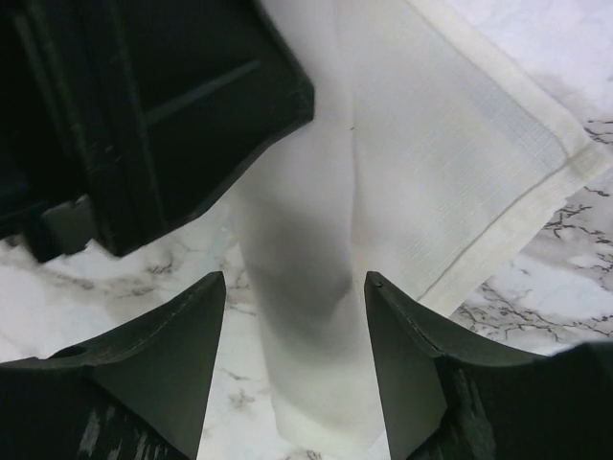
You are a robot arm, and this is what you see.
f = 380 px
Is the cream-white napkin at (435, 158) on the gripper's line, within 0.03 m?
no

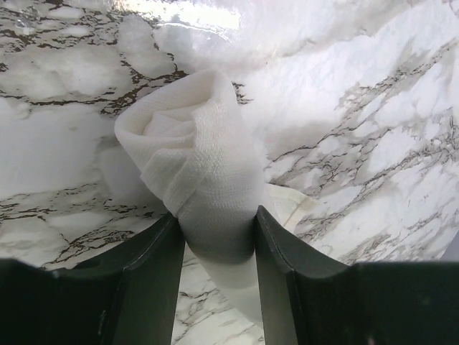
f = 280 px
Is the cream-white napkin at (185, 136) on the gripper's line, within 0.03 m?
no

